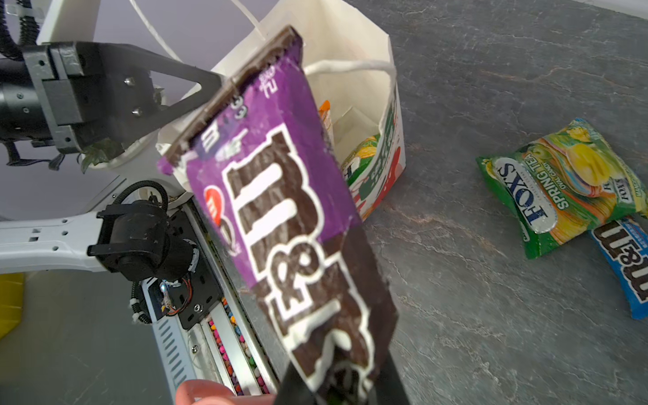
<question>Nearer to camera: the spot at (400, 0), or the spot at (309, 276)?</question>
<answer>The spot at (309, 276)</answer>
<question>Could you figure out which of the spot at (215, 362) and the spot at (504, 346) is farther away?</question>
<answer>The spot at (215, 362)</answer>
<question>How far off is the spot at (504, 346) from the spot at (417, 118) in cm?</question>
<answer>31.1 cm</answer>
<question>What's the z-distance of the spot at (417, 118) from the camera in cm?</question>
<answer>47.5 cm</answer>
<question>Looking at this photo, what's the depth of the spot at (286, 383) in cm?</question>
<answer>7.3 cm</answer>
